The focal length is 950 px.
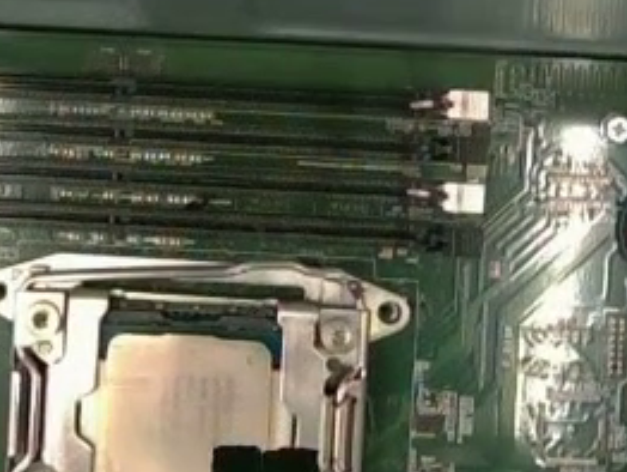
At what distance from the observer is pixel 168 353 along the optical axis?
0.221m

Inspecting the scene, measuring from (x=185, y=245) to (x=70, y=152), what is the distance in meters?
0.035

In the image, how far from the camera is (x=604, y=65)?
0.755 ft

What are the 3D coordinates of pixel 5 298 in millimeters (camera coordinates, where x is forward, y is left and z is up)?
(223, 73, -15)

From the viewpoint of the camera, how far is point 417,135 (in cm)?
22.6

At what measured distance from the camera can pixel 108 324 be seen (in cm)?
22.2

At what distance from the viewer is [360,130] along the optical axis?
0.742 feet

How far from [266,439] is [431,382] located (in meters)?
0.042

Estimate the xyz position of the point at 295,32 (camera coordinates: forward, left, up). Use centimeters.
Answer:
(21.1, 0.4, 4.6)

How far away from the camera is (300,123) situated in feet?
0.738

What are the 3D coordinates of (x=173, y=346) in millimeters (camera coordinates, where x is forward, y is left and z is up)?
(221, 32, -25)

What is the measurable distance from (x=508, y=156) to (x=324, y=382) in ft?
0.226

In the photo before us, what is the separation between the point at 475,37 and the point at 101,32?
85 mm

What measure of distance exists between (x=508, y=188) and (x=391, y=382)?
5.4 centimetres

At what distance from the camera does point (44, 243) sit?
223mm

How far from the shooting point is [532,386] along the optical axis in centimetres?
23.9

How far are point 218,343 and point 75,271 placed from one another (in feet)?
0.123

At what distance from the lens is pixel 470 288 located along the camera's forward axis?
23.5 centimetres
